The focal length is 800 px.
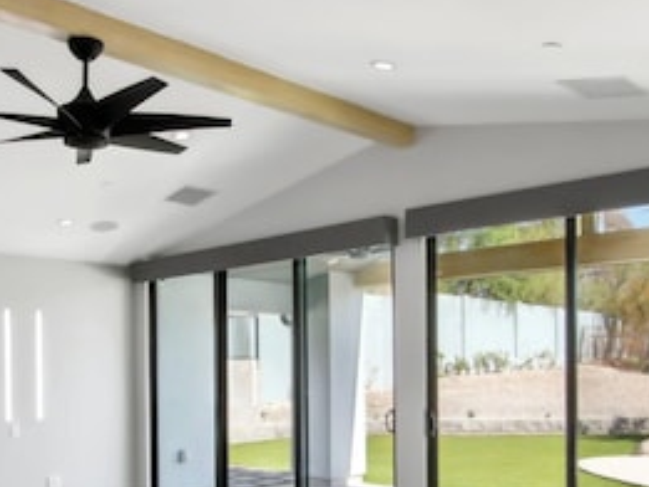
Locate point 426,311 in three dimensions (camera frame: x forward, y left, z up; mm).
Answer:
(5813, -727, -511)

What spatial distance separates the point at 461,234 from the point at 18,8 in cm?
342

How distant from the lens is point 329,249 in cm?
644

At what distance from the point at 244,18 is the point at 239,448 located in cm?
465

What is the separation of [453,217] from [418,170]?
0.52m

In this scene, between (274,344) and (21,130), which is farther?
(274,344)

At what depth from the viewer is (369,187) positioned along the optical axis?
6.30 m

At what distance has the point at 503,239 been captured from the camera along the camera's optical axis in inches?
224

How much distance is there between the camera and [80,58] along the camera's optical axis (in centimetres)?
389

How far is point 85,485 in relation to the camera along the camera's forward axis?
758cm

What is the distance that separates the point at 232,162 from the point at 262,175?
427 millimetres

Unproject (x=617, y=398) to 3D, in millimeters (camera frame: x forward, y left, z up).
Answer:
(5065, -1834, -992)

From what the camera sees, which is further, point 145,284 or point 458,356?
point 145,284

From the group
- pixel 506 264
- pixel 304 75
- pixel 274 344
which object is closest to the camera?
pixel 304 75

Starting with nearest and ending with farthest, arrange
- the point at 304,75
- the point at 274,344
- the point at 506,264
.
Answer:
the point at 304,75, the point at 506,264, the point at 274,344

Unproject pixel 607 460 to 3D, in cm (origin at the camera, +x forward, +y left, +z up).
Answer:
(514, -182, -141)

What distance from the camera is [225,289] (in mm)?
7610

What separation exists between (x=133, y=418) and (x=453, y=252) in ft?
13.2

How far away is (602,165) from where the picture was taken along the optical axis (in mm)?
5112

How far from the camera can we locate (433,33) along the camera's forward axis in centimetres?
375

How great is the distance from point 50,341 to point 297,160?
3.08 m

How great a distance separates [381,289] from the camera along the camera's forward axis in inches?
255

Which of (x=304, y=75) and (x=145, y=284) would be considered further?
(x=145, y=284)
